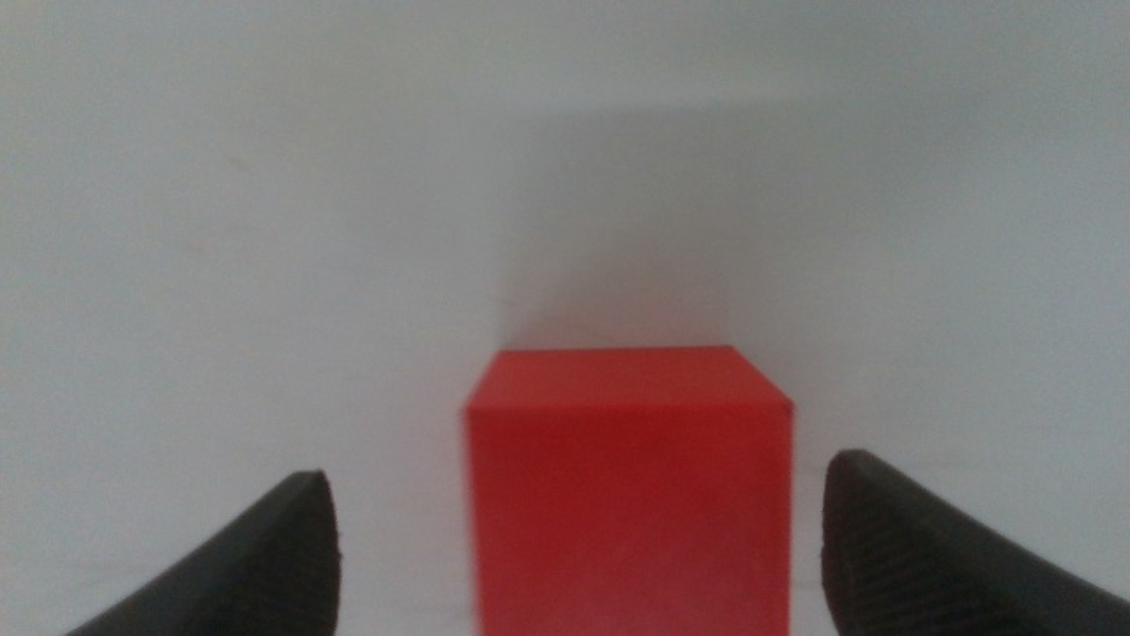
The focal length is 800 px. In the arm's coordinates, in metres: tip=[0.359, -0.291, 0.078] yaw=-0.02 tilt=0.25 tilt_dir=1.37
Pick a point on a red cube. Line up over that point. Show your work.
Red cube: pixel (629, 440)
Spot straight below the gripper: (588, 513)
Error right in the picture ≈ 0.007 m
Error up in the picture ≈ 0.011 m
Picture right, in the arm's axes = (cos(yaw), sin(yaw)) = (cos(-0.02), sin(-0.02)) = (1.000, -0.020)
Picture up, in the arm's axes = (-sin(yaw), cos(yaw)) = (0.020, 1.000)
Move = error right × picture right + error up × picture up = 0.007 × (1.000, -0.020) + 0.011 × (0.020, 1.000) = (0.007, 0.011) m
New position = tip + move = (0.359, -0.291) + (0.007, 0.011) = (0.366, -0.280) m
Length of the move = √(0.007² + 0.011²) = 0.013 m
Lined up already (within 0.02 m)? 0.013 < 0.02, so yes
